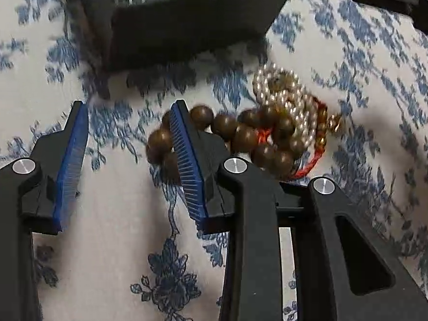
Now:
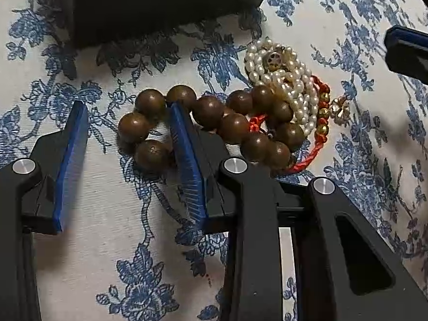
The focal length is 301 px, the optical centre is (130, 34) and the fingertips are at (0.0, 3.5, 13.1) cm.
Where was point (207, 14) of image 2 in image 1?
[220, 43]
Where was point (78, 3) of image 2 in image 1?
[115, 35]
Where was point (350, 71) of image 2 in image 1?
[346, 91]
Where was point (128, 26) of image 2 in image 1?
[154, 54]
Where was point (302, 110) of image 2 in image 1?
[303, 124]
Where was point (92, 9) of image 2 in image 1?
[127, 40]
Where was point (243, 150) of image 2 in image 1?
[253, 159]
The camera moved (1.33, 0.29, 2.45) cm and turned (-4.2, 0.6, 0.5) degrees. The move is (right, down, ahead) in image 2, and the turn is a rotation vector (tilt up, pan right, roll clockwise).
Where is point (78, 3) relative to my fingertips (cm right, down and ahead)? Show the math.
Match in image 1: (115, 35)
Lens distortion: small
Without the rotation = (115, 35) rotated by (4.2, -0.6, -0.5) degrees = (112, 13)
Disparity in x = 112 - 78 = 34 px
Pixels from centre = 112 - 130 = -18 px
Depth = (focal length * move right - pixels from centre * move ahead) / disparity = (301 * 1.33 - (-18) * 2.45) / 34 = (400.33 - (-44.1)) / 34 = 444.43 / 34 = 13.1 cm
Right of the camera = (x - centre x) * depth / focal length = (78 - 130) * 13.1 / 301 = -2.3 cm
Down from the camera = (y - centre y) * depth / focal length = (3 - 34) * 13.1 / 301 = -1.3 cm
From the fingertips = (right, down, depth) - fingertips = (-2.3, -1.3, 13.1) - (0.0, 3.5, 13.1) = (-2.3, -4.8, 0.0) cm
Is that point where the fingertips would close? no
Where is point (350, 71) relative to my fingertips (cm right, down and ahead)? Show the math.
Match in image 1: (346, 91)
Lens distortion: too large to triangulate
Estimated depth: about 17.1 cm
Right of the camera: about 15.7 cm
Down from the camera: about 2.6 cm
From the fingertips = (right, down, depth) - fingertips = (15.7, 2.6, 17.1) - (0.0, 3.5, 13.1) = (15.7, -0.9, 4.0) cm
Is that point where the fingertips would close? no
